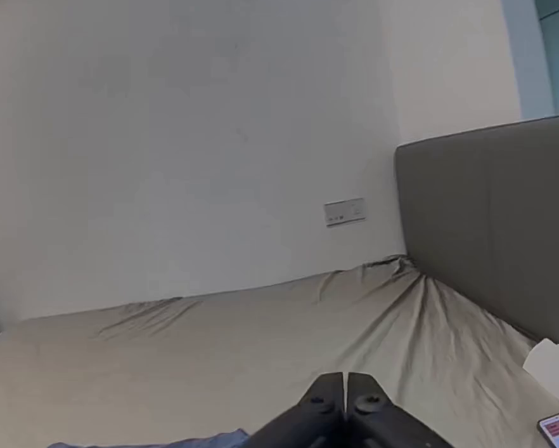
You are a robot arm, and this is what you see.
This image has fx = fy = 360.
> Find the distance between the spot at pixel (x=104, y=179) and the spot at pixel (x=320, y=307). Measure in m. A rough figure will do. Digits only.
1.1
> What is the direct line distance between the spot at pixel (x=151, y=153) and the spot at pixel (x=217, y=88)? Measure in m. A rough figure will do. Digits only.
0.4
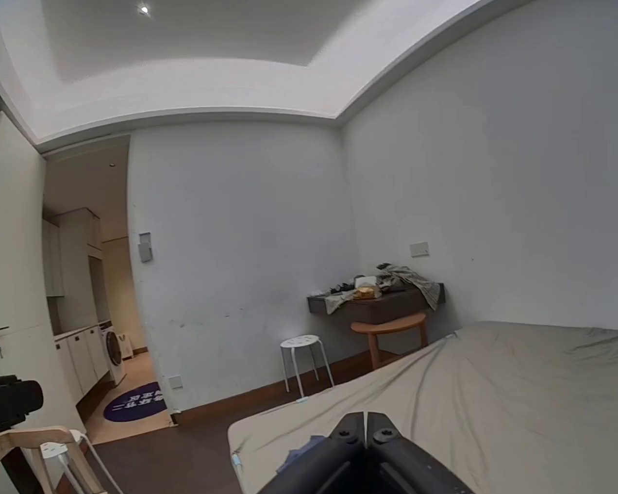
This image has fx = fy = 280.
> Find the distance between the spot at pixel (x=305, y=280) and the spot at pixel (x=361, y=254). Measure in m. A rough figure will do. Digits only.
0.6
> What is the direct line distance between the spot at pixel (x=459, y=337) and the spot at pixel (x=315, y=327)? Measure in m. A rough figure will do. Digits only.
1.3
